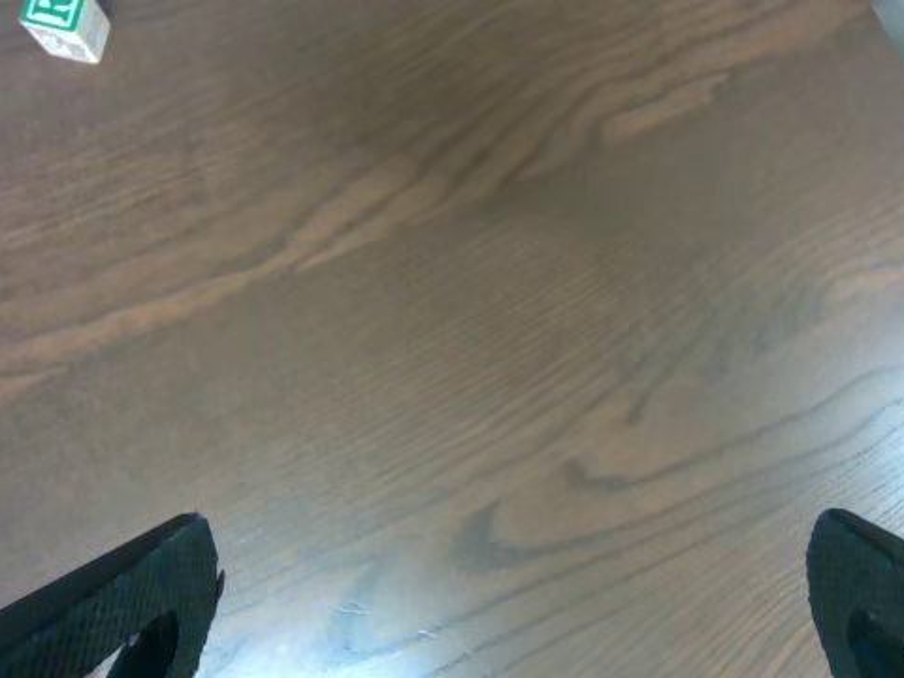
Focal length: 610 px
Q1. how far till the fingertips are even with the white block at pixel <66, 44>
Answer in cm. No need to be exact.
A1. About 32 centimetres

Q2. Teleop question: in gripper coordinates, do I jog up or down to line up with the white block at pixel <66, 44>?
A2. Up

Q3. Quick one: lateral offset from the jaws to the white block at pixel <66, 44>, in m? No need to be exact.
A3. 0.26 metres to the left

